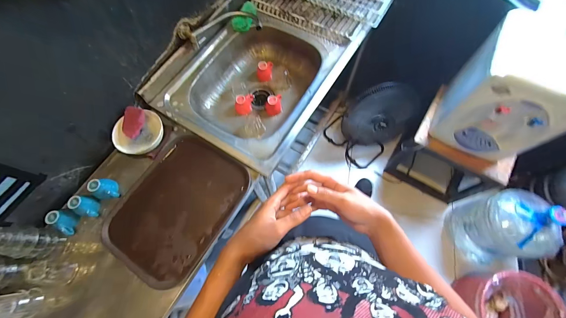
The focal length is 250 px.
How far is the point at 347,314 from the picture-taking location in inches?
8.01

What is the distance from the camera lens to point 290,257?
1.021 feet

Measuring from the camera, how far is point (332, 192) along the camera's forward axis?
0.393 m

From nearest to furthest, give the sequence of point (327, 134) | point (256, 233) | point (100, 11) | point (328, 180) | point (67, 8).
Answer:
point (256, 233) → point (328, 180) → point (67, 8) → point (100, 11) → point (327, 134)

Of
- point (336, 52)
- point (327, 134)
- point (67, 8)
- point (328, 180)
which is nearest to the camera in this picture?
point (328, 180)

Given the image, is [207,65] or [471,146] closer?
[207,65]

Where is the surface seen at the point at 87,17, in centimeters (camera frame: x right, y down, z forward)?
(-44.8, -32.6, 57.5)

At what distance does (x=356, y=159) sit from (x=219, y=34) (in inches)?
41.40

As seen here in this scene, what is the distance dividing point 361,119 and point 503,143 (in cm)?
57.4

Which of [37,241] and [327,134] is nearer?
[37,241]

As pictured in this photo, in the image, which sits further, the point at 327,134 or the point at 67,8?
the point at 327,134

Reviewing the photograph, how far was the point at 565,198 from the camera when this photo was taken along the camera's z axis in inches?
43.72

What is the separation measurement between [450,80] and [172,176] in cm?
124.1

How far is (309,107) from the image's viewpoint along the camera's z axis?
83.1 centimetres

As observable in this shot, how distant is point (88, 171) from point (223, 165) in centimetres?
42.5

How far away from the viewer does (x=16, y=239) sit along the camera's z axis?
608 mm

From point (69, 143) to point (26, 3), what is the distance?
350 mm

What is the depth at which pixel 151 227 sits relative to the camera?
2.347ft

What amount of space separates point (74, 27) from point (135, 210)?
482mm

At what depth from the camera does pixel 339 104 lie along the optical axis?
1612 millimetres

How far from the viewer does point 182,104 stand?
847 mm

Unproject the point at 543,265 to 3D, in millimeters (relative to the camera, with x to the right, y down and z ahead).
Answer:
(1328, 544, 1276)

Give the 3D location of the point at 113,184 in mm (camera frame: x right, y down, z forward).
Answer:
(-511, 78, 756)
